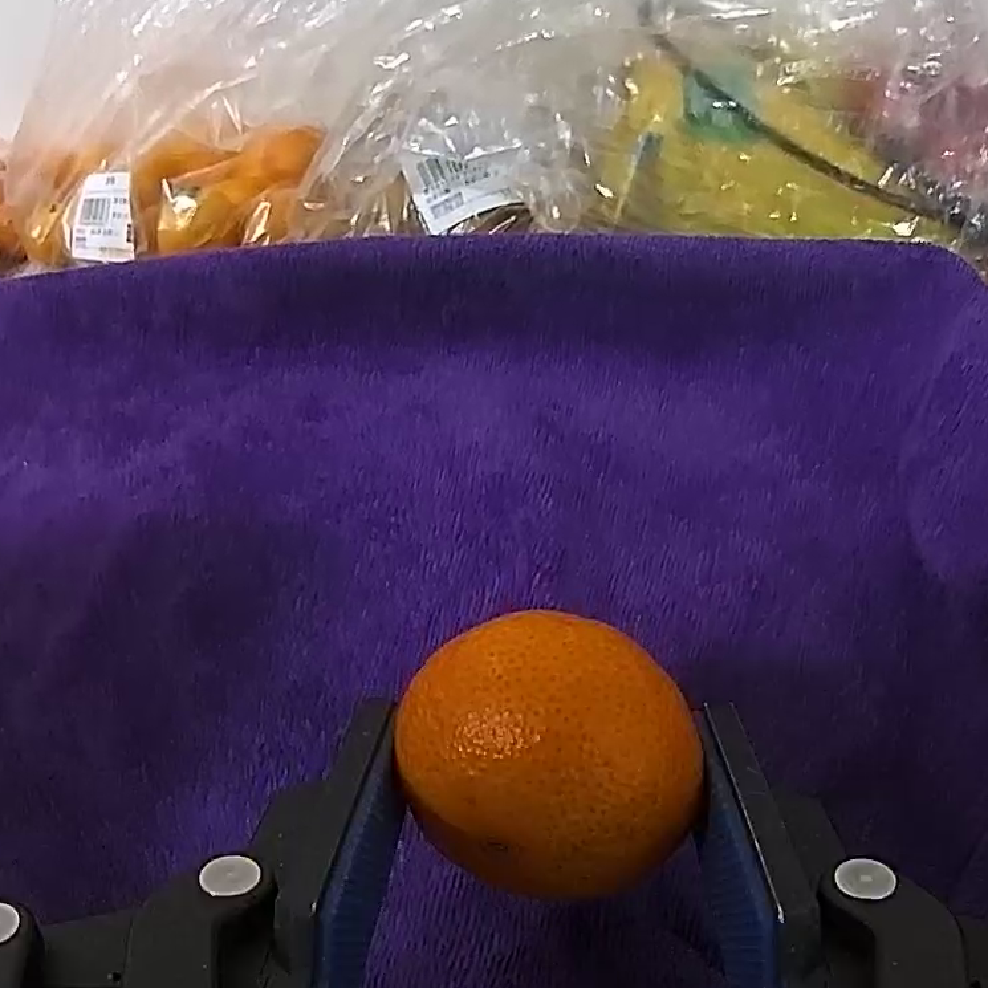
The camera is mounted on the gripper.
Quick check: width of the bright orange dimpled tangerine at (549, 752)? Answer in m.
About 0.039 meters.
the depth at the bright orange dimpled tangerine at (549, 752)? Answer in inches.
About 3.7 inches.
